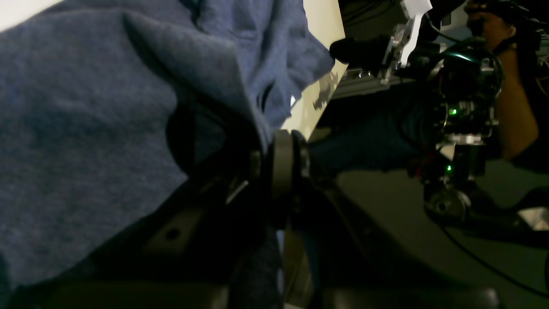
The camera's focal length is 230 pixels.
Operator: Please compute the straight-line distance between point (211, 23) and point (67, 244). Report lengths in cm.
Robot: 17.8
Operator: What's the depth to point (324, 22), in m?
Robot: 0.450
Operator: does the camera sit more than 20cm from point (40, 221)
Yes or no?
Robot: no
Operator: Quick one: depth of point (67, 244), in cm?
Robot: 11.2
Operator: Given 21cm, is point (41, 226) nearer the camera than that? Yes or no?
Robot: yes
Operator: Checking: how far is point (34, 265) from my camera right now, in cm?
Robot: 10.6
